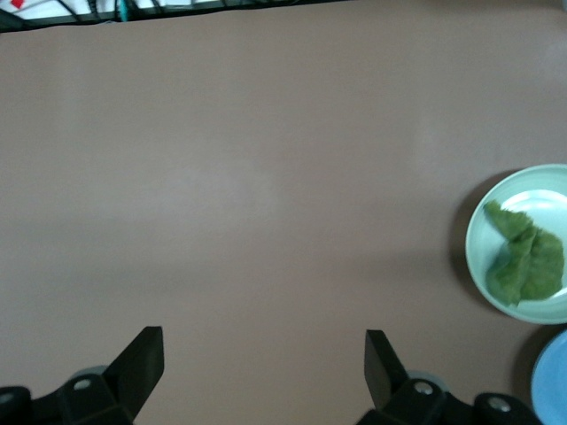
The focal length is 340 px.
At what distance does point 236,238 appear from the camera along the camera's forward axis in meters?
0.493

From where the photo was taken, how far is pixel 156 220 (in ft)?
1.654

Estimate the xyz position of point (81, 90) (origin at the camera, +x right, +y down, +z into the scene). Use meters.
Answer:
(-0.305, -0.187, 0.506)

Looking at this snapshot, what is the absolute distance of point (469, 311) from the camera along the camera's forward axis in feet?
1.521

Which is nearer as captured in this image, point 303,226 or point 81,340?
point 303,226

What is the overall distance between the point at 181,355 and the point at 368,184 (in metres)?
0.372

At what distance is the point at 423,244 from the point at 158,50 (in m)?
0.463

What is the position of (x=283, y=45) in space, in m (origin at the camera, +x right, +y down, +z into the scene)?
(-0.004, -0.235, 0.470)

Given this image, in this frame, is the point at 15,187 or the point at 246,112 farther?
the point at 15,187

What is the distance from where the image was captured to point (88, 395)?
99 millimetres

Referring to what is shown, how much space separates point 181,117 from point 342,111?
0.750ft

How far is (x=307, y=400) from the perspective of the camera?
49.4 centimetres

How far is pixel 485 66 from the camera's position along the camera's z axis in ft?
1.455

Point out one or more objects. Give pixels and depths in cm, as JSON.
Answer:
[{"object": "lettuce", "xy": [525, 261], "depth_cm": 42.7}, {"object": "mint plate", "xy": [532, 197], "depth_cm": 43.8}]

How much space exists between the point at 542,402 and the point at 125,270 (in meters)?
0.603

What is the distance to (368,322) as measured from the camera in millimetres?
479

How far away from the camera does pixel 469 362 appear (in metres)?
0.467
